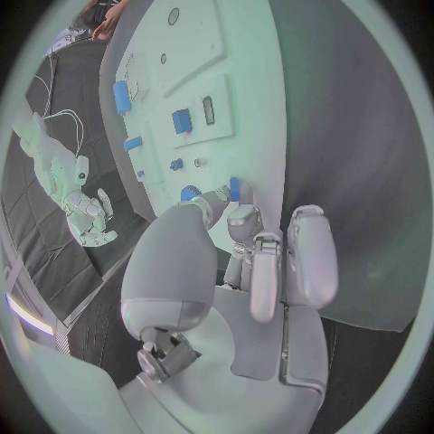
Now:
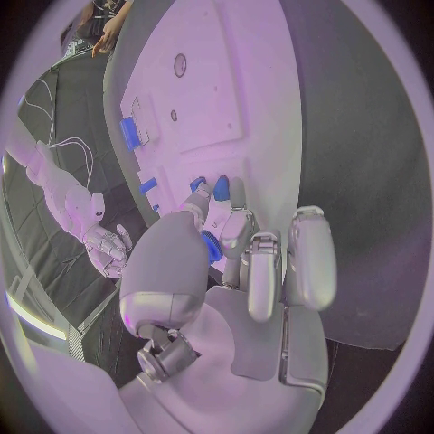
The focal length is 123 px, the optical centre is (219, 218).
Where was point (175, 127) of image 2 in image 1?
[164, 69]
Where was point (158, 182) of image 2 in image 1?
[144, 140]
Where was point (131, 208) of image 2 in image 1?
[120, 197]
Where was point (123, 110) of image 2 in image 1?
[117, 78]
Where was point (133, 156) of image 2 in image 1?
[122, 126]
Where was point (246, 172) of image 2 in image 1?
[229, 89]
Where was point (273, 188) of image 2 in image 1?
[258, 100]
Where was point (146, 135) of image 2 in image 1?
[135, 87]
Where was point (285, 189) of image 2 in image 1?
[270, 98]
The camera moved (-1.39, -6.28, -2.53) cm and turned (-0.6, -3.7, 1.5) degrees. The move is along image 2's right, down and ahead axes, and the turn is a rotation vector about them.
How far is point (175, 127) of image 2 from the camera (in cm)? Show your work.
Match in image 1: (164, 69)
Lens distortion: too large to triangulate
Estimated depth ≈ 13.8 cm
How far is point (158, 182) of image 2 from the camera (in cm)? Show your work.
Match in image 1: (144, 140)
Lens distortion: too large to triangulate
Estimated depth ≈ 23.4 cm
